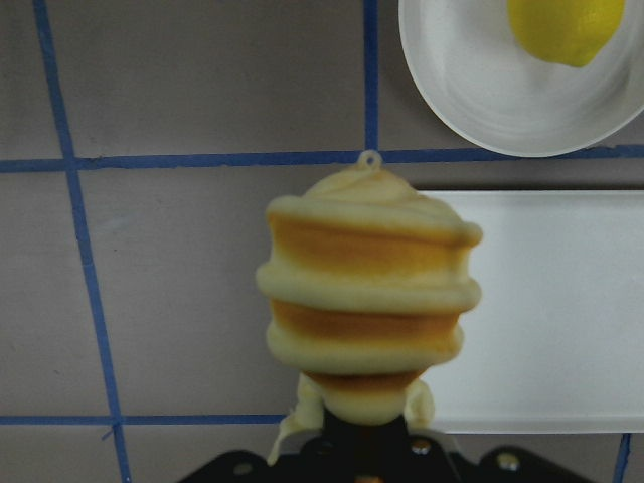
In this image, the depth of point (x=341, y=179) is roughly 133 mm.
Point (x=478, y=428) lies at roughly 431 mm from the camera.
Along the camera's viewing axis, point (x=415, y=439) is 115 mm out.
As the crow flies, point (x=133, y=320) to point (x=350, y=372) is 333 mm.
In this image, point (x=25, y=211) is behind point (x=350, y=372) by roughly 254 mm.
